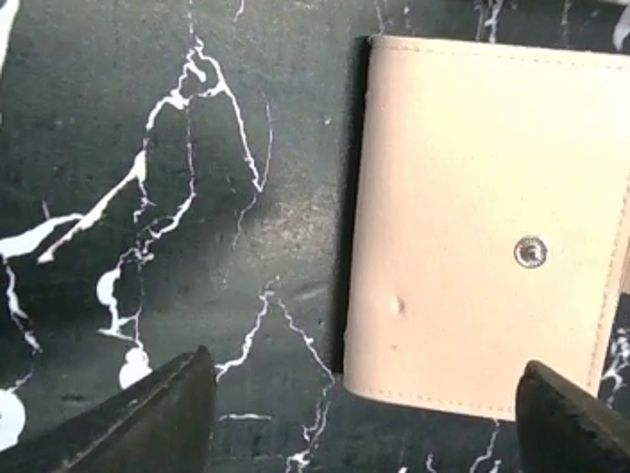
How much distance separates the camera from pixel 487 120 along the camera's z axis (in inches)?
7.21

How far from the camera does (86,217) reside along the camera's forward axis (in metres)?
0.179

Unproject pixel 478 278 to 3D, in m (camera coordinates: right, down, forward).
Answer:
(0.046, 0.012, 0.193)

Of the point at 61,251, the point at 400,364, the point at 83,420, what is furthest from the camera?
the point at 400,364

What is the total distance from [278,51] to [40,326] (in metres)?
0.093

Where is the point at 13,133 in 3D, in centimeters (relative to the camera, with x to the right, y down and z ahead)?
(-6.9, -2.3, 16.8)

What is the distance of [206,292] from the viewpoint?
19.7cm

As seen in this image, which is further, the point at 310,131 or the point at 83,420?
the point at 310,131

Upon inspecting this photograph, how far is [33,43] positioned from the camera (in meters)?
0.164

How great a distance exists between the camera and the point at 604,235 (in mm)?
181

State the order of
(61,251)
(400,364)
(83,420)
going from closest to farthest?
(83,420)
(61,251)
(400,364)

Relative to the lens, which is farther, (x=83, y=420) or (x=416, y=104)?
(x=416, y=104)

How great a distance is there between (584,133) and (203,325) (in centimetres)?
11.5

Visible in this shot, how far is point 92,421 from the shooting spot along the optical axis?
10.6cm

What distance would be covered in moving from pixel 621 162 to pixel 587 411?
91mm

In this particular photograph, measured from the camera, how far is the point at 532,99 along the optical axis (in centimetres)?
17.9

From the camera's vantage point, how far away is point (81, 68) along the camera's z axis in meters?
0.169

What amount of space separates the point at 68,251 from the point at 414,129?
9.4 cm

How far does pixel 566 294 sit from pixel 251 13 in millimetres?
111

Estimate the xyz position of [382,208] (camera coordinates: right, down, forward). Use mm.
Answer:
(19, -8, 196)

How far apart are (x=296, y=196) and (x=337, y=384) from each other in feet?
0.211

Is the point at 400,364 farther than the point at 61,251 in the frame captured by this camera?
Yes

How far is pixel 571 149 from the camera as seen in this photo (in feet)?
0.588
